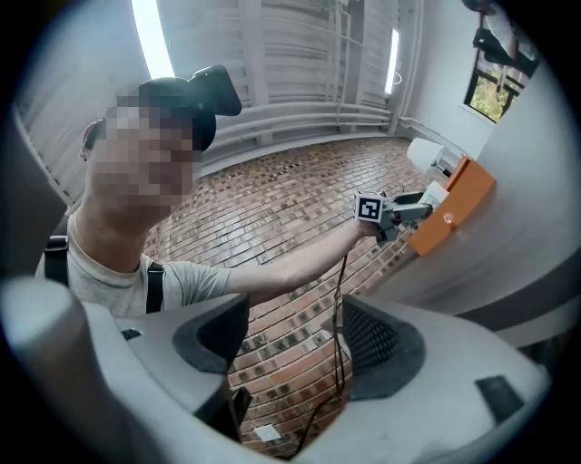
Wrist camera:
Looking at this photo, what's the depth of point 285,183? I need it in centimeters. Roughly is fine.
Roughly 115 cm.
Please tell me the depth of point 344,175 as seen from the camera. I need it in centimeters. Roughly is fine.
Roughly 122 cm.
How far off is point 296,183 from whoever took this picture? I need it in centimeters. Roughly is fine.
Roughly 115 cm.
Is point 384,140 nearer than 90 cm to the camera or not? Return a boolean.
False
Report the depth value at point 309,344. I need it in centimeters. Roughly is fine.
Roughly 53 cm.
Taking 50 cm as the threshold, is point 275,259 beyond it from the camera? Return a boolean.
True
